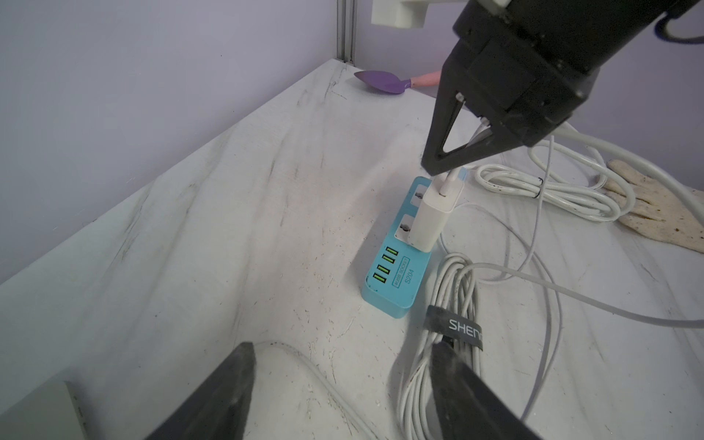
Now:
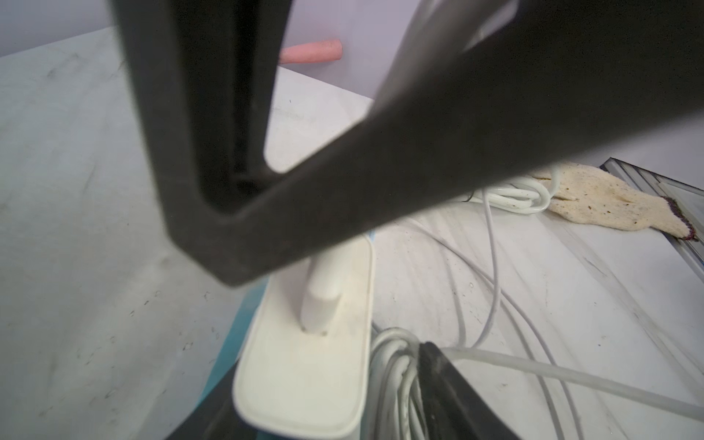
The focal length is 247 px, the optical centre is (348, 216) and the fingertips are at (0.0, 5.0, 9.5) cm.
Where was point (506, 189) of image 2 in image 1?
[574, 197]
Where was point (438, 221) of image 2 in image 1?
[509, 213]
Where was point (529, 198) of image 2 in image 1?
[596, 208]
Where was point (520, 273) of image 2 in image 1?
[565, 258]
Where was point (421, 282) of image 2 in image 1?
[484, 243]
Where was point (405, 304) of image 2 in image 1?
[470, 251]
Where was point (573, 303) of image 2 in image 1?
[605, 287]
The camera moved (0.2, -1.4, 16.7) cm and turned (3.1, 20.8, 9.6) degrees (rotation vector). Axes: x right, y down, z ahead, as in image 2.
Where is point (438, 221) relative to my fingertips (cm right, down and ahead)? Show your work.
In image 1: (509, 213)
Lens distortion: small
Corrected for the turn = (509, 213) rotated by (-3.1, -20.8, -9.6) degrees = (401, 210)
Disparity in x = 401 - 438 = -37 px
Pixels from centre = 401 - 348 = 53 px
Depth = (focal length * move right - pixels from centre * move ahead) / disparity = (247 * 0.2 - 53 * 16.7) / (-37) = (49.4 - 885.1) / (-37) = -835.7 / (-37) = 22.6 cm
Right of the camera = (x - centre x) * depth / focal length = (438 - 348) * 22.6 / 247 = 8.2 cm
Down from the camera = (y - centre y) * depth / focal length = (221 - 216) * 22.6 / 247 = 0.5 cm
Offset = (right, down, depth) - fingertips = (8.2, 0.5, 22.6) - (0.0, 5.0, 9.5) = (8.2, -4.5, 13.1) cm
Would closing now pinch that exact spot? no
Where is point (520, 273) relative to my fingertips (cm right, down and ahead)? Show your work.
In image 1: (565, 258)
Lens distortion: small
Corrected for the turn = (565, 258) rotated by (-3.1, -20.8, -9.6) degrees = (445, 239)
Disparity in x = 445 - 520 = -75 px
Pixels from centre = 445 - 348 = 97 px
Depth = (focal length * move right - pixels from centre * move ahead) / disparity = (247 * 0.2 - 97 * 16.7) / (-75) = (49.4 - 1619.9) / (-75) = -1570.5 / (-75) = 20.9 cm
Right of the camera ~ 14.6 cm
Down from the camera ~ 4.6 cm
Offset = (right, down, depth) - fingertips = (14.6, 4.6, 20.9) - (0.0, 5.0, 9.5) = (14.6, -0.4, 11.4) cm
Would closing now pinch that exact spot? no
